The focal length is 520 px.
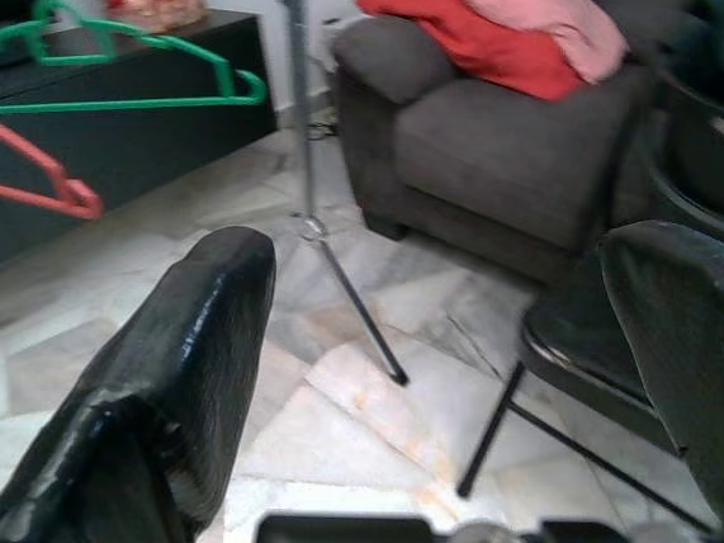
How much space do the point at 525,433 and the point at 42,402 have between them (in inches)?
38.12

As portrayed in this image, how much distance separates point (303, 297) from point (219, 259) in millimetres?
1162

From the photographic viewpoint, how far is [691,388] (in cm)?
7.7

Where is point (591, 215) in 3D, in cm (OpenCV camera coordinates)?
(38.5, -9.4, 84.9)

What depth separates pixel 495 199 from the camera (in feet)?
3.178

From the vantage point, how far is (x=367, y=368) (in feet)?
3.419

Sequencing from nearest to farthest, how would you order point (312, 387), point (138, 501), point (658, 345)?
point (138, 501), point (658, 345), point (312, 387)

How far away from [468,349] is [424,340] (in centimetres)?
9.4

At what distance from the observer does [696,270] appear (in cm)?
7.3

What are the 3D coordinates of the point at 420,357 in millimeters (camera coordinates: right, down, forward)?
(121, 175, 1049)

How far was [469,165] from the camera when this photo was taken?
97.9cm

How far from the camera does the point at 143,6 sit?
1226mm

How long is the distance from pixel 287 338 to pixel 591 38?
2.908 ft

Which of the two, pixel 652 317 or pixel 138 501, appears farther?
pixel 652 317

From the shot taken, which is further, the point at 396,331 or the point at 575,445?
the point at 396,331

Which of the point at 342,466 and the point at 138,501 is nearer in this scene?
the point at 138,501

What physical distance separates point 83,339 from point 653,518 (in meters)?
1.206

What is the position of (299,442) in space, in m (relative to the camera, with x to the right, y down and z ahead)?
(-0.111, 0.309, 0.933)

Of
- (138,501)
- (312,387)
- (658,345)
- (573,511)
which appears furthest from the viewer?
(312,387)

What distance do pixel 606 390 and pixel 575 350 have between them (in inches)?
2.02

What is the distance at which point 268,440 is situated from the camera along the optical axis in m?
0.942

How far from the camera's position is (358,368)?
1.045 m

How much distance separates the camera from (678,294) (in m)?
0.077
